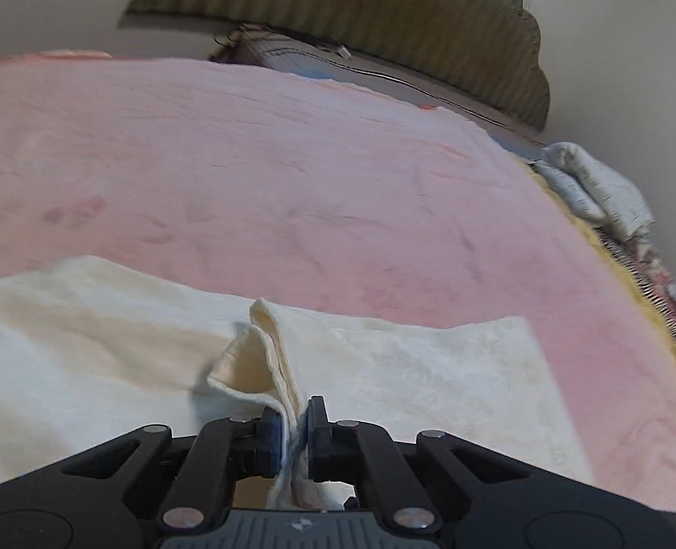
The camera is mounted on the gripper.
Depth reading at the pink bedspread @ 251,168? Tell me briefly.
Roughly 36.0 cm.
What distance separates the green padded headboard @ 357,16 from the pink bedspread @ 251,168? Tell me briefly.
Looks like 121.2 cm.
Which has more distance from the camera: point 108,333 or the green padded headboard @ 357,16? Answer in a sentence.
The green padded headboard @ 357,16 is further away.
